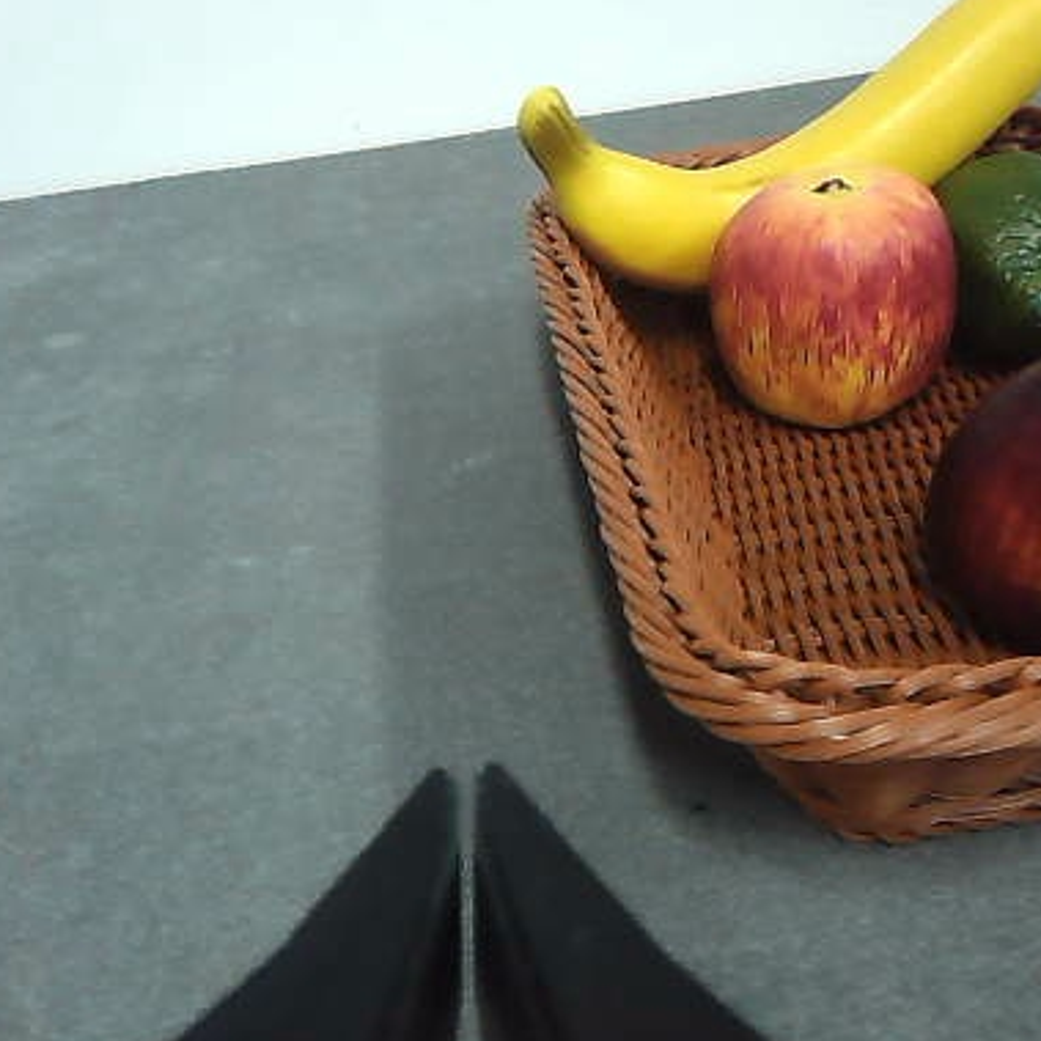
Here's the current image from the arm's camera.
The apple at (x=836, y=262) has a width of 6.8 centimeters.
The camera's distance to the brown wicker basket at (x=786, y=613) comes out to 30.9 centimeters.
